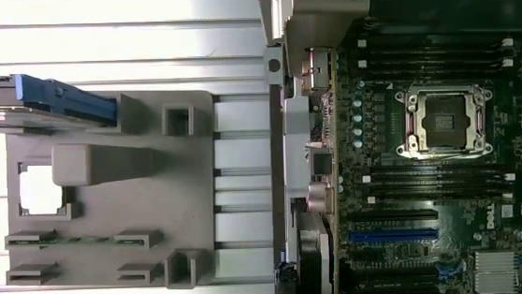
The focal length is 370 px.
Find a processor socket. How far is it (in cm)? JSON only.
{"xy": [445, 121], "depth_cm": 38.0}
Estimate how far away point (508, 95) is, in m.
0.383
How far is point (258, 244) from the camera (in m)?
0.403
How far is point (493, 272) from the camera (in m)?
0.381
